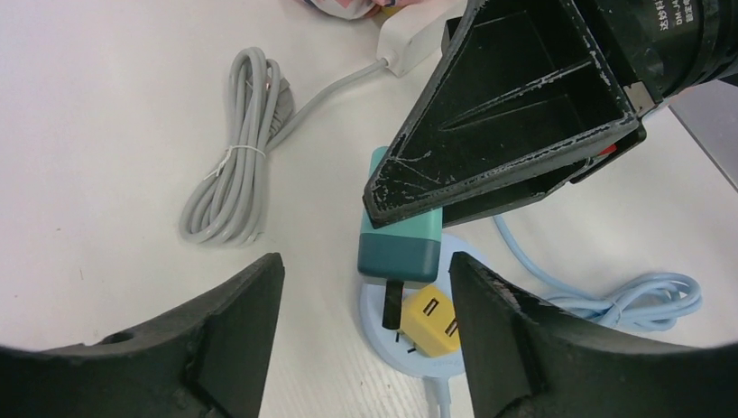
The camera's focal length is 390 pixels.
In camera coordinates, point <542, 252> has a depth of 14.0 inches.
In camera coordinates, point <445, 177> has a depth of 4.8 inches.
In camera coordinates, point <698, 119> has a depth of 18.9 inches.
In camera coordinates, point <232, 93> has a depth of 13.1 inches.
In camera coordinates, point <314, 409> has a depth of 10.6 inches.
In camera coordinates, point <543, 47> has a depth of 5.1 inches.
